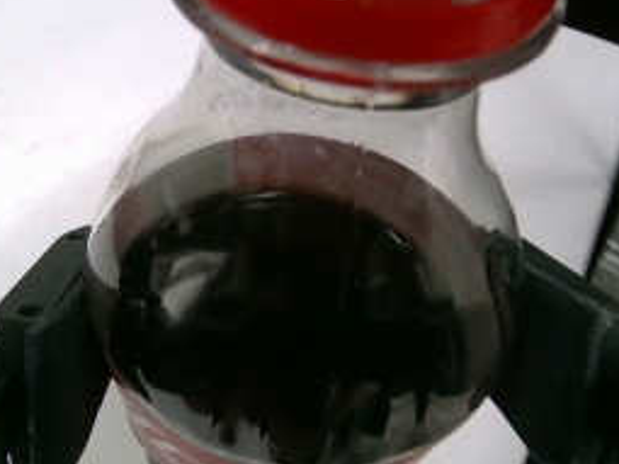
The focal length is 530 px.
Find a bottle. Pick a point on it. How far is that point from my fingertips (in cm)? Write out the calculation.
Where the fingertips would meet: at (295, 283), depth ≈ 11.2 cm
Bottle: at (302, 246), depth ≈ 6.6 cm
Ahead = object depth - fingertip depth = 6.6 - 11.2 = -4.6 cm
Right of the fingertips ≈ -0.4 cm
Down from the fingertips ≈ -0.7 cm
Total distance = √(ahead² + right² + down²) = √((-4.6)² + (-0.4)² + (-0.7)²) = 4.7 cm
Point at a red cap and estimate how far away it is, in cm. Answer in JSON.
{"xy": [353, 23], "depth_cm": 4.8}
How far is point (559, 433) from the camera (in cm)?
8.0
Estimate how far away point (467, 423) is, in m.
0.206
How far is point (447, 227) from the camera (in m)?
0.069
